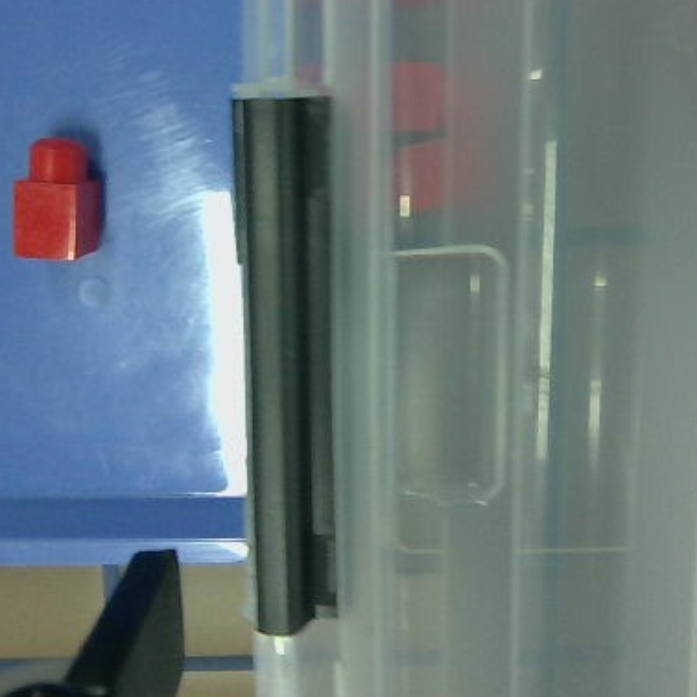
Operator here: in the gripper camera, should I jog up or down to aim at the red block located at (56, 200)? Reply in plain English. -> Up, in the camera frame.
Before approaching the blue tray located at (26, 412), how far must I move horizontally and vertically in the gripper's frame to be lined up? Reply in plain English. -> The gripper should go 0.196 m left and 0.057 m down.
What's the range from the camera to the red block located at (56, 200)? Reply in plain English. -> Around 0.403 m.
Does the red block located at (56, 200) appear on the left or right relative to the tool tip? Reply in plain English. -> Left!
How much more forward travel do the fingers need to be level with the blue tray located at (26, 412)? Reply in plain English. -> Looks like 0.285 m.
